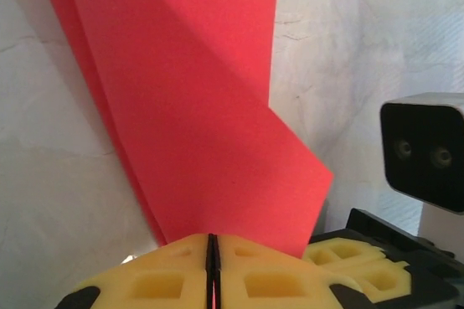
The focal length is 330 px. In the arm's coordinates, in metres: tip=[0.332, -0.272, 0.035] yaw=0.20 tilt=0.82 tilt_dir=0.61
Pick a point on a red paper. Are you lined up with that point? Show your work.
Red paper: at (163, 6)
Where the gripper would land, going straight down: (176, 231)
Offset right in the image ≈ -0.009 m
Offset up in the image ≈ 0.065 m
Image right, in the arm's axes = (cos(yaw), sin(yaw)) = (cos(0.20), sin(0.20)) = (0.980, 0.199)
Image up, in the arm's axes = (-sin(yaw), cos(yaw)) = (-0.199, 0.980)
Move = offset right * image right + offset up * image up = -0.009 * (0.980, 0.199) + 0.065 * (-0.199, 0.980) = (-0.022, 0.062) m
Target = tip + move = (0.332, -0.272) + (-0.022, 0.062) = (0.310, -0.210) m
Distance to move = sqrt((-0.022)^2 + 0.062^2) = 0.066 m
Lined up (within 0.02 m)? 0.066 >= 0.02, so no
